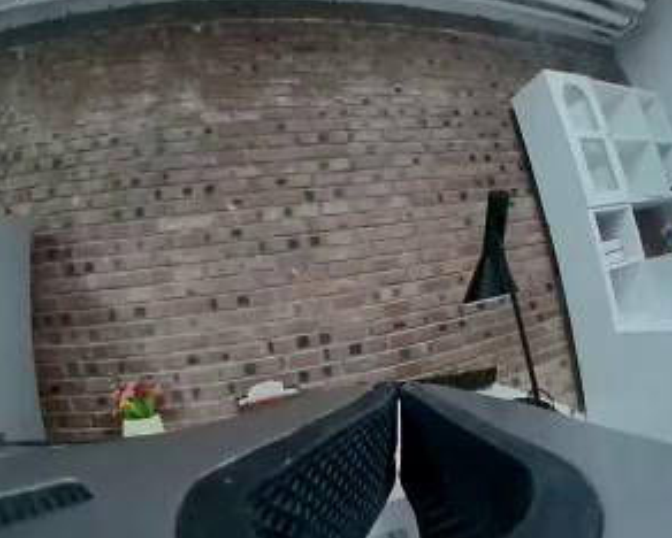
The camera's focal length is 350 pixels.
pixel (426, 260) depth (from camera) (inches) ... 52.2
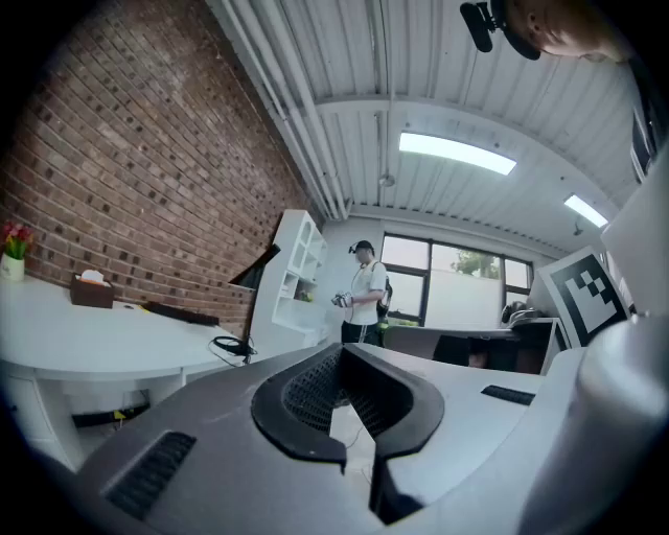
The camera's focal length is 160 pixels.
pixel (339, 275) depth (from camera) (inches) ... 101.8
